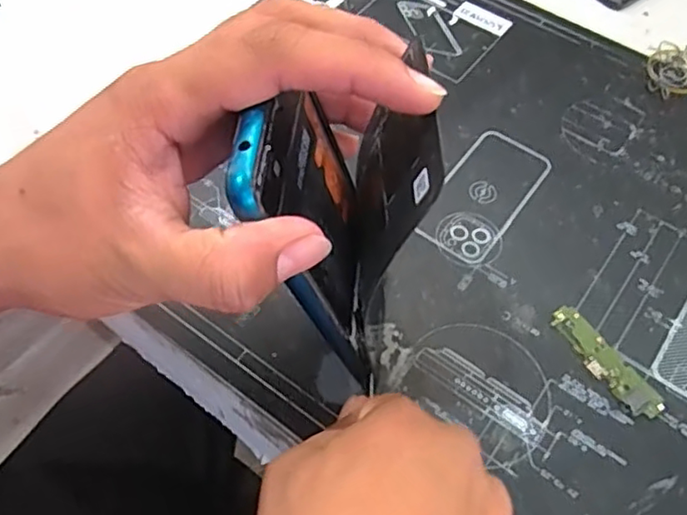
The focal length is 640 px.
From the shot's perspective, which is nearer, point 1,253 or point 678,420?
point 1,253

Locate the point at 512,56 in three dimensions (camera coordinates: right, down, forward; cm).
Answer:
(11.4, -13.6, 42.8)

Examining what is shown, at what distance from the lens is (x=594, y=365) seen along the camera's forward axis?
312 millimetres

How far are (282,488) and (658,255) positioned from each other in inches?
9.71

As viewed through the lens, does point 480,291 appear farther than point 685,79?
No

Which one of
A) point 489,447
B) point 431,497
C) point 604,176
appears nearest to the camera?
point 431,497

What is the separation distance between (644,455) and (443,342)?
0.345ft

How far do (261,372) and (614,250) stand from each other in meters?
0.202

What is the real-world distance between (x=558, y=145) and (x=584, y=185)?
33mm

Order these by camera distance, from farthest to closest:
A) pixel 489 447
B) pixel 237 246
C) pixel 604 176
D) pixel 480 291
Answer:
pixel 604 176 → pixel 480 291 → pixel 489 447 → pixel 237 246

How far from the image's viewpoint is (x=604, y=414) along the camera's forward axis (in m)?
0.300

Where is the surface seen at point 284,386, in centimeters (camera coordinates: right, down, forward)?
(-2.9, 6.3, 31.4)

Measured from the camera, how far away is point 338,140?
271 millimetres

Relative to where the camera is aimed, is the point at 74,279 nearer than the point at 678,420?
Yes

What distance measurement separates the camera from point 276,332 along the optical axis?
1.067 feet

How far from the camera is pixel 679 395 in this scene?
30.4 cm

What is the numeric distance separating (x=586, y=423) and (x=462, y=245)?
0.111 m

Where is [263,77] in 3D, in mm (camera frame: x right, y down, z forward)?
(-23, -52, 186)

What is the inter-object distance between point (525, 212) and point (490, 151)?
0.049 m

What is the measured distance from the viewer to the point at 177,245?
7.26 inches

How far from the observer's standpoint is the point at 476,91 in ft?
1.347

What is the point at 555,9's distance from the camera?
0.461m

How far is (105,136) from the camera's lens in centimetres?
19.5
